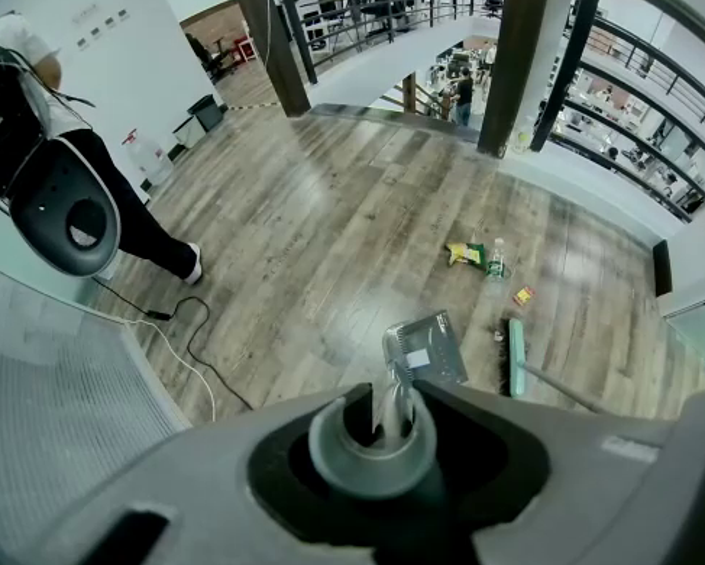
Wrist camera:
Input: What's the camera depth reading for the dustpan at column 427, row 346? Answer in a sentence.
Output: The dustpan at column 427, row 346 has a depth from the camera of 0.688 m.
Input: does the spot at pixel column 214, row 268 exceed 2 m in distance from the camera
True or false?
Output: False
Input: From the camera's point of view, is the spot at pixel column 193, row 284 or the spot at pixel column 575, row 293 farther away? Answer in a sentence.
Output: Of the spot at pixel column 575, row 293 and the spot at pixel column 193, row 284, the one sitting further away is the spot at pixel column 193, row 284.
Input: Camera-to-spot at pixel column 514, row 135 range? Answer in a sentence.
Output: The camera depth at the spot at pixel column 514, row 135 is 0.751 m.
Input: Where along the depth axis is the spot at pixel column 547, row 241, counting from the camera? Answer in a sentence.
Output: Seen from the camera, the spot at pixel column 547, row 241 lies at a depth of 0.699 m.
